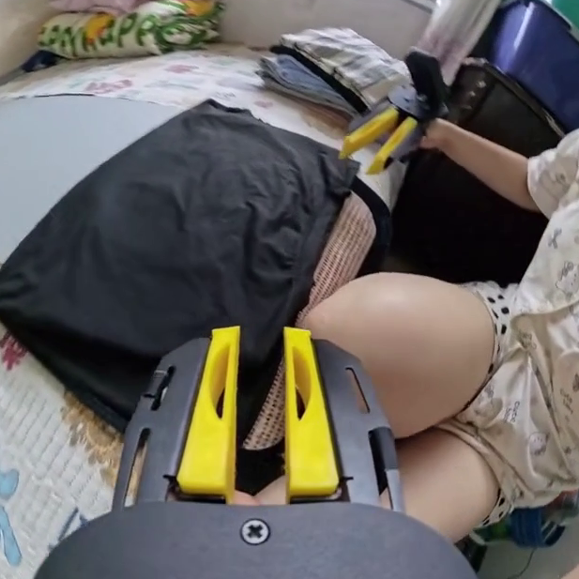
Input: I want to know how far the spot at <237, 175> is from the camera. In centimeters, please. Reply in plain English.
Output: From where the picture was taken, the spot at <237, 175> is about 41.4 centimeters away.
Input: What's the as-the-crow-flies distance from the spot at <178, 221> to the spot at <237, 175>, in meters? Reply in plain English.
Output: The real-world distance between the spot at <178, 221> and the spot at <237, 175> is approximately 0.140 meters.
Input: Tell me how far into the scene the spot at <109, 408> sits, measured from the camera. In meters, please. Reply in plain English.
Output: From the viewpoint of this photo, the spot at <109, 408> is 0.201 meters away.
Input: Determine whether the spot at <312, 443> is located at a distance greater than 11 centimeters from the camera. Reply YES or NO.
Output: NO
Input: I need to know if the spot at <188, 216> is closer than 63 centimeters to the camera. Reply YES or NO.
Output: YES
